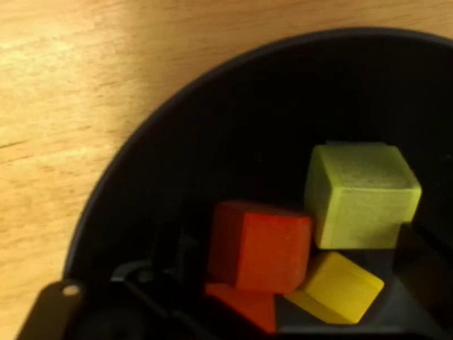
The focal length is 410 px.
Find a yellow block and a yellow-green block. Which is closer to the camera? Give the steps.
Yellow block: at (338, 292), depth ~ 16.6 cm
Yellow-green block: at (363, 189), depth ~ 14.4 cm
Compare the depths: 14.4 < 16.6
Answer: yellow-green block
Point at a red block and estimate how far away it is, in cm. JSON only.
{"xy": [258, 256], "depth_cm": 14.6}
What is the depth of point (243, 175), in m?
0.172
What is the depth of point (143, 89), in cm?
16.9
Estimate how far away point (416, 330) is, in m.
0.184
